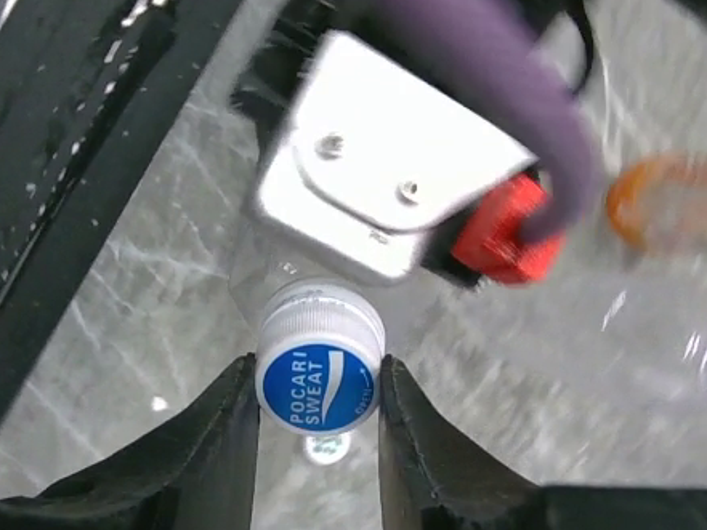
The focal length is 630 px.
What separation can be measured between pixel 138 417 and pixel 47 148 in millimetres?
163

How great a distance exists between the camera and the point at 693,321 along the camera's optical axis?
259mm

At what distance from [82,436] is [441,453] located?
330 mm

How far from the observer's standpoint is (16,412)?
35.3 cm

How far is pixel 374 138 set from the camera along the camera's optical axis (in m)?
0.136

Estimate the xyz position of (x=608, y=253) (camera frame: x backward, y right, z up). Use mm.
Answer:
(-449, 180, 8)

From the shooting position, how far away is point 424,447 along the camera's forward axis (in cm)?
9.6

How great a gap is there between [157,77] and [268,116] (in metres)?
0.207

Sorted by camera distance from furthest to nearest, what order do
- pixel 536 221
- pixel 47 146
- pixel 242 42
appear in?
1. pixel 242 42
2. pixel 47 146
3. pixel 536 221

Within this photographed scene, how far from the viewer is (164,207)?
36.4 cm

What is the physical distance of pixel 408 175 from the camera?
0.451 ft

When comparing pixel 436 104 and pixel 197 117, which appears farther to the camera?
pixel 197 117

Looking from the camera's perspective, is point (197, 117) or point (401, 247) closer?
point (401, 247)

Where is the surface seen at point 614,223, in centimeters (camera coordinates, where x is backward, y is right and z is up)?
(-43.0, 17.7, 2.8)

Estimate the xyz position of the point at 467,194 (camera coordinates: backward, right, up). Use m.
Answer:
(-0.140, 0.025, 0.015)

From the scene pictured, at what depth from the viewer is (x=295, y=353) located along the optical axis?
14.0cm

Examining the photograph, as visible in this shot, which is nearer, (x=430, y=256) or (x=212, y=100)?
(x=430, y=256)

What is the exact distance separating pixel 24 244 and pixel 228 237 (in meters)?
0.112

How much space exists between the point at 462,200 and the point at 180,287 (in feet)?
0.869

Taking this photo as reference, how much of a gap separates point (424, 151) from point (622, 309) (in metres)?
0.182

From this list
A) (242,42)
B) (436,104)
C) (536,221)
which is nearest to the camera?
(536,221)

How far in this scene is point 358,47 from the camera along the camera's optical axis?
0.136 m

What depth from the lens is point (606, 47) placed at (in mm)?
431
